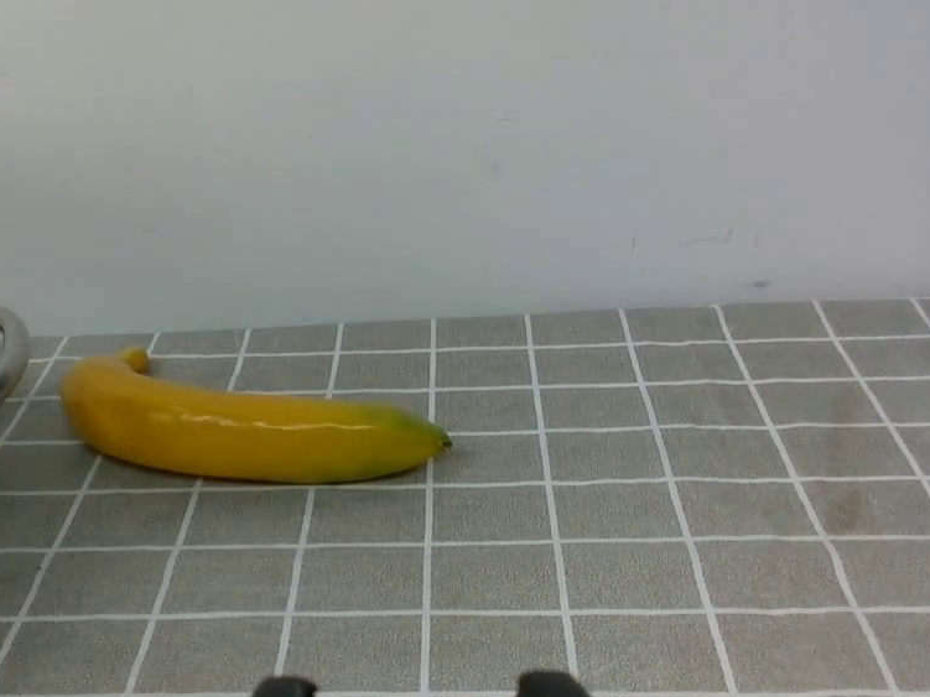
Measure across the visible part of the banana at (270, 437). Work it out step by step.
Real size ≈ 16.1 cm
Endpoints: (61, 389), (410, 469)
Size in the image = √((410 − 61)² + (469 − 389)²) = 358 px
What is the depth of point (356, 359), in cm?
55.9
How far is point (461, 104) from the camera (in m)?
0.526
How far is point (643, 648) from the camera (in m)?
0.362
